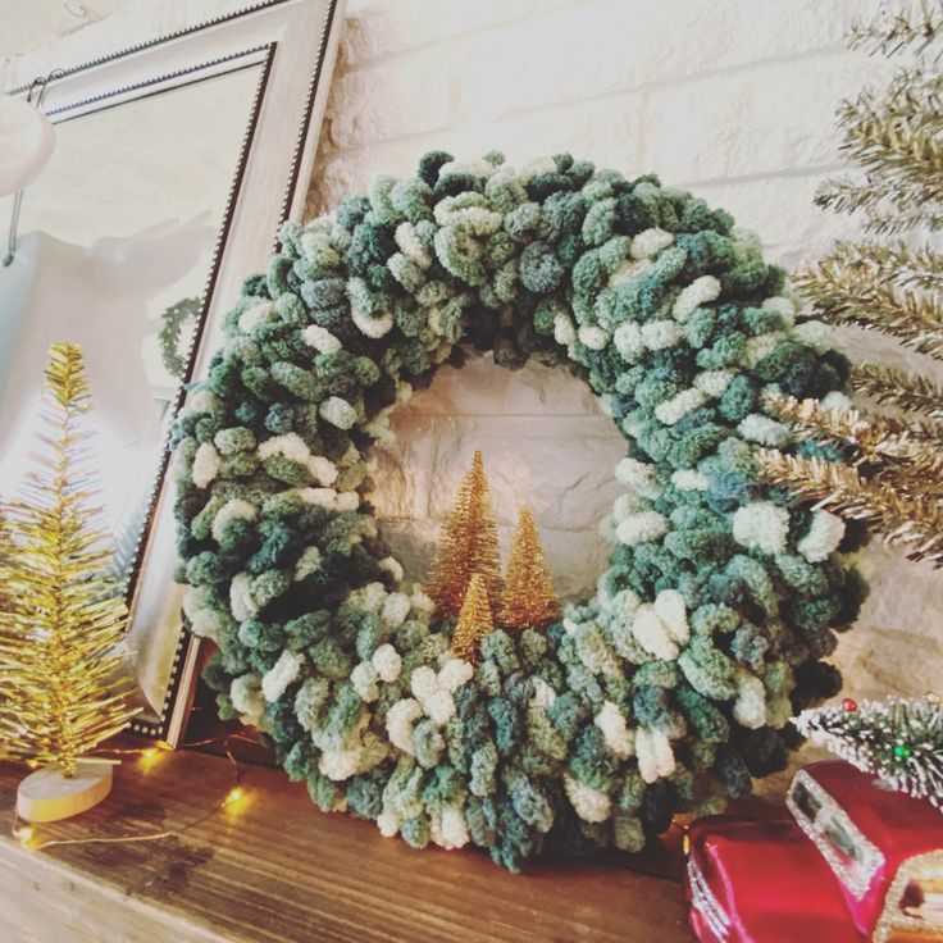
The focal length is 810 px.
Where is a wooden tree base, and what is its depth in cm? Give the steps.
Location: (63, 792)
Opposite edges: (17, 806), (110, 777)
Size in pixels = sqrt((110 - 17)^2 + (806 - 777)^2) = 97 px
True size ≈ 5.7 cm
Depth = focal length * true size / size in pixels = 810 * 5.7 / 97 = 47.6 cm
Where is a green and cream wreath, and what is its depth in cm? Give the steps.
Location: (675, 522)
Opposite edges: (450, 158), (578, 850)
Size in pixels = sqrt((578 - 450)^2 + (850 - 158)^2) = 704 px
True size ≈ 39.6 cm
Depth = focal length * true size / size in pixels = 810 * 39.6 / 704 = 45.6 cm
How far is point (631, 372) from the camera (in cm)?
47.2
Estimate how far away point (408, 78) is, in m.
0.67
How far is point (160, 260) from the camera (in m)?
0.69
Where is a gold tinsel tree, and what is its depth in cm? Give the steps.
Location: (467, 546)
Opposite edges: (455, 615), (481, 454)
Size in pixels = sqrt((481 - 455)^2 + (615 - 454)^2) = 163 px
True size ≈ 10.5 cm
Depth = focal length * true size / size in pixels = 810 * 10.5 / 163 = 52.2 cm
